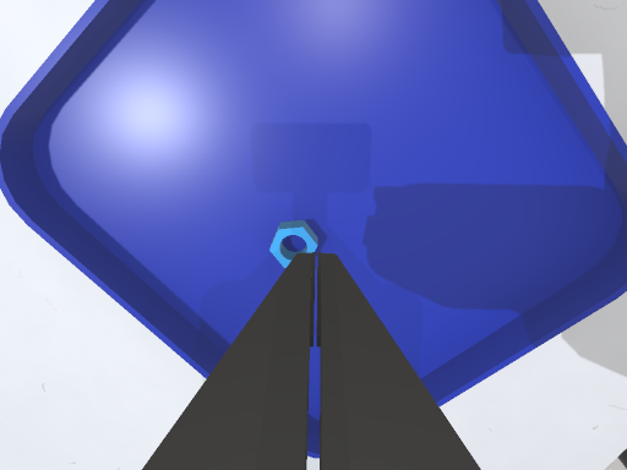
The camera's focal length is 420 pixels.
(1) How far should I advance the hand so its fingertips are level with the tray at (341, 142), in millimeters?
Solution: roughly 71 mm
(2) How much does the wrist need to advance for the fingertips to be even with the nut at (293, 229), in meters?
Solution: roughly 0.052 m
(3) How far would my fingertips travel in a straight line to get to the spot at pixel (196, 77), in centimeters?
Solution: roughly 9.9 cm
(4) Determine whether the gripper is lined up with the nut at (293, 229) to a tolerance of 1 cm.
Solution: no
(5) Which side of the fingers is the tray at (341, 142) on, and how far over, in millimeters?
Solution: right: 10 mm
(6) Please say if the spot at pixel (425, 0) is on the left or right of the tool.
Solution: right
